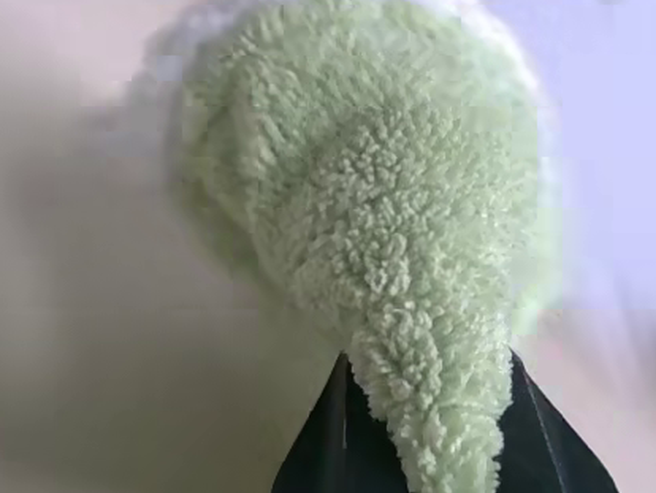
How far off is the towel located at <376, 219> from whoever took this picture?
about 2.9 in

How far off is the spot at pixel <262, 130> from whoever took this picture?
about 3.3 in

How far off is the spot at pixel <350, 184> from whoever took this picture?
about 3.1 in

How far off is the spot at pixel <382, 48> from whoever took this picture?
about 3.6 in

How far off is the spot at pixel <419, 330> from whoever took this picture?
about 2.5 in

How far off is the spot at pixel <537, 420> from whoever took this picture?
about 2.5 in

